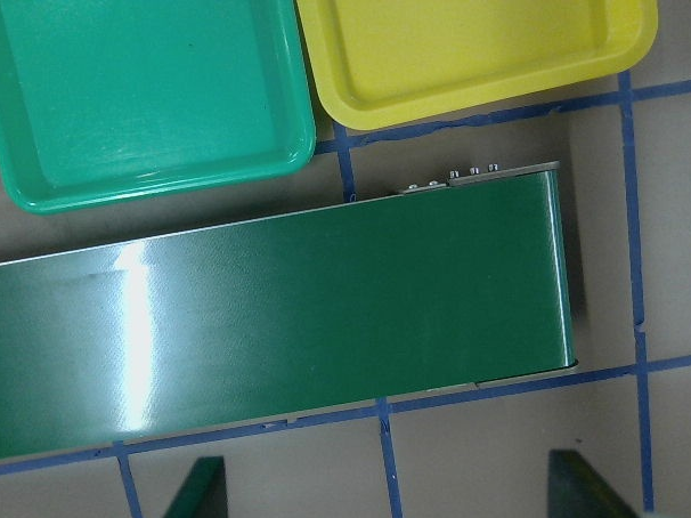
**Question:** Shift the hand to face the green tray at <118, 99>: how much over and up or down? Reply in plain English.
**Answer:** Go 19.7 centimeters left and 16.8 centimeters up.

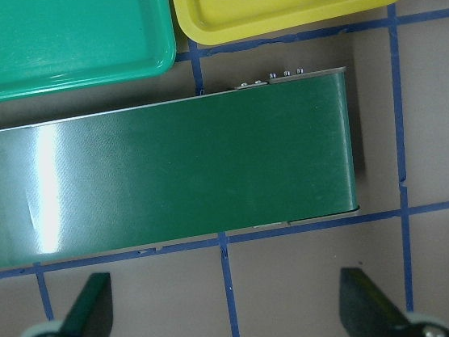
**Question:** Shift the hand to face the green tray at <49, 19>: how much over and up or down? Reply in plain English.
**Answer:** Go 18.2 centimeters left and 16.9 centimeters up.

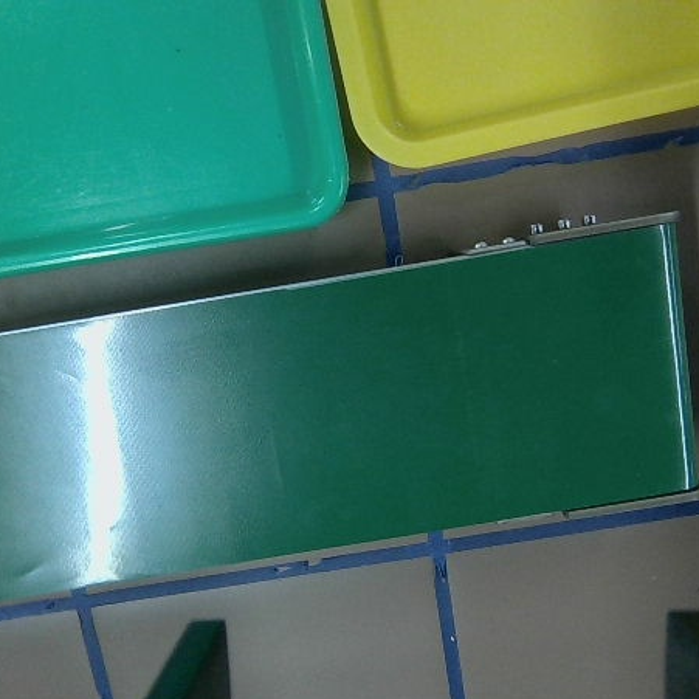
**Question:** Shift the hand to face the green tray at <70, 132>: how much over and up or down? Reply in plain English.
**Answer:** Go 20.3 centimeters left and 17.0 centimeters up.

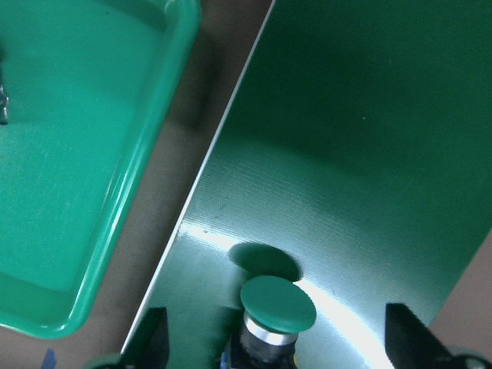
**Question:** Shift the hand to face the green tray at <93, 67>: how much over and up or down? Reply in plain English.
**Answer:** Go 10.8 centimeters left and 12.3 centimeters up.

